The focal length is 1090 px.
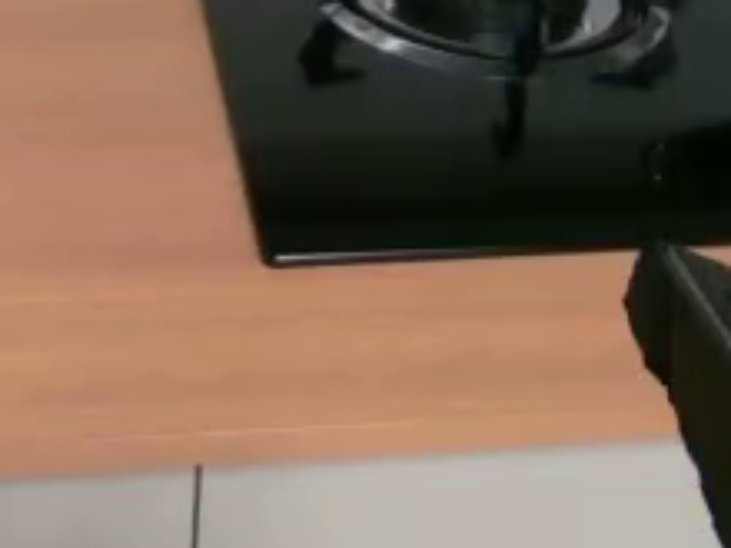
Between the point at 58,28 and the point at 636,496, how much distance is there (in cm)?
40.7

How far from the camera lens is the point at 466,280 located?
51.6 cm

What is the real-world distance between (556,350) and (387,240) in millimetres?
92

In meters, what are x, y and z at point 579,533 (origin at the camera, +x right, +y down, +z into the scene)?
(0.102, 0.128, 0.562)

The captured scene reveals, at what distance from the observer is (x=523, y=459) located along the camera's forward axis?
501mm

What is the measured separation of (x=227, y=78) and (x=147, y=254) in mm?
153

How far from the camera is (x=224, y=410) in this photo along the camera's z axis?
436 millimetres

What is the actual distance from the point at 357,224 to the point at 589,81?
0.198 meters

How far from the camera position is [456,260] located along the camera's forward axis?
52.4 cm

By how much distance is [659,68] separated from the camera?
67.7cm

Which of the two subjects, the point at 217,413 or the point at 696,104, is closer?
the point at 217,413

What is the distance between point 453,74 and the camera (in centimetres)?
64.2

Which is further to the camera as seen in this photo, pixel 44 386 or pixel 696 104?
pixel 696 104

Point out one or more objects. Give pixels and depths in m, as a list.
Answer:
- stove [689, 34]: 0.707 m

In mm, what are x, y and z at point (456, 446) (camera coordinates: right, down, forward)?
(36, 72, 466)

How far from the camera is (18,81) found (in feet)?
1.915

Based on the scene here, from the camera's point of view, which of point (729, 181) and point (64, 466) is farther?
point (729, 181)

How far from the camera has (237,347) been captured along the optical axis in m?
0.462
